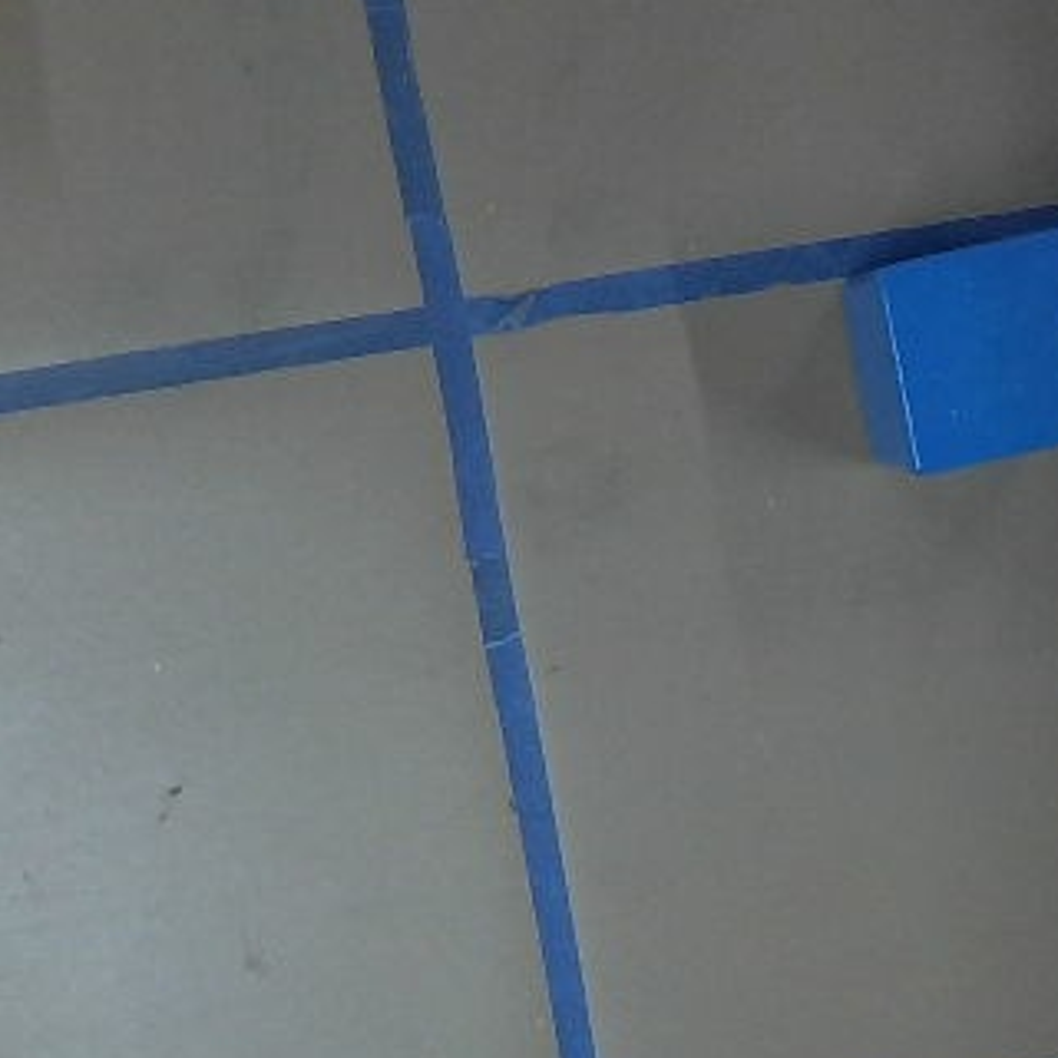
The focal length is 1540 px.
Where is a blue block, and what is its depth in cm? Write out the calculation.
Pixel: (973, 342)
Edges: (957, 253), (1001, 456)
Span in the image = sqrt((1001 - 957)^2 + (456 - 253)^2) = 208 px
True span: about 4.8 cm
Distance = focal length * true span / span in the image = 1540 * 4.8 / 208 = 35.5 cm
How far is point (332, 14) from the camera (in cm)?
38.1
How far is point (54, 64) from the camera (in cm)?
37.8
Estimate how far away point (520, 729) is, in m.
0.419
